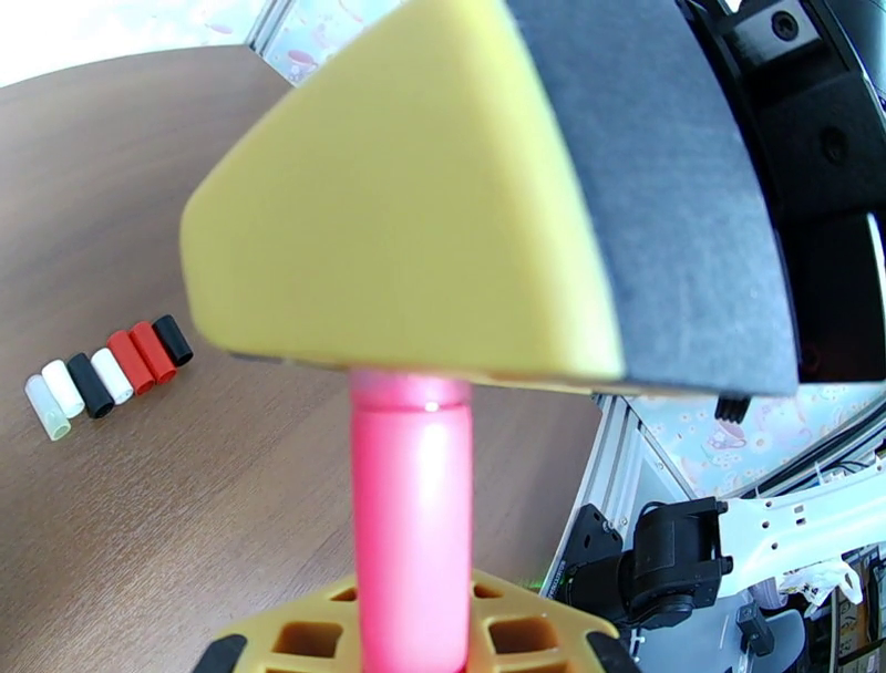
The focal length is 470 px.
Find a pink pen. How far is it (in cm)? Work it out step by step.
Location: (410, 424)
Edges: (354, 523), (471, 520)
Span in pixels = sqrt((471 - 354)^2 + (523 - 520)^2) = 117 px
Physical span ≈ 1.3 cm
Distance = focal length * physical span / span in pixels = 470 * 1.3 / 117 = 5.2 cm
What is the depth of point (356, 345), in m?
0.035
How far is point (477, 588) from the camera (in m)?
0.078
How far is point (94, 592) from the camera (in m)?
0.165
